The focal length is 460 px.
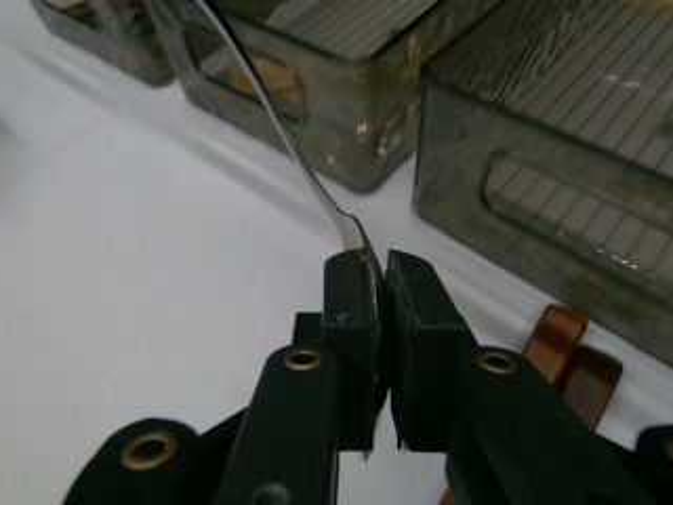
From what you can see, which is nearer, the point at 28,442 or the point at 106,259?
the point at 28,442

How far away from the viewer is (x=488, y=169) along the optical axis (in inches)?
6.54

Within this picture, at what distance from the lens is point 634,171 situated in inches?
5.09

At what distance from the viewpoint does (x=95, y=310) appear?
209 millimetres

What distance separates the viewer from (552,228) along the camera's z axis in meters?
0.211

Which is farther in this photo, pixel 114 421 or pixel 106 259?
pixel 106 259

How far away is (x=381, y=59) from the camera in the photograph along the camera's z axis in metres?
0.176

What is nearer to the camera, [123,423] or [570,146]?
[570,146]

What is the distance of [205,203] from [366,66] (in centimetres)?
11.4

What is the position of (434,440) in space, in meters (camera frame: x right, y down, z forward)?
(0.016, 0.031, 0.075)

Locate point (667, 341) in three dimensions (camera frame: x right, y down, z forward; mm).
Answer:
(118, 32, 163)

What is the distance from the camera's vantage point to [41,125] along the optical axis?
29.4cm

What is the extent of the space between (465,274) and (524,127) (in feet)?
0.249

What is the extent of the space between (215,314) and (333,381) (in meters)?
0.149

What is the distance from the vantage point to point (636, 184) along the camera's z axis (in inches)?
5.17

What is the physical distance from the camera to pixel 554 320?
176mm

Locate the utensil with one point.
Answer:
(289, 135)

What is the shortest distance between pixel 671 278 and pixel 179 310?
211 mm
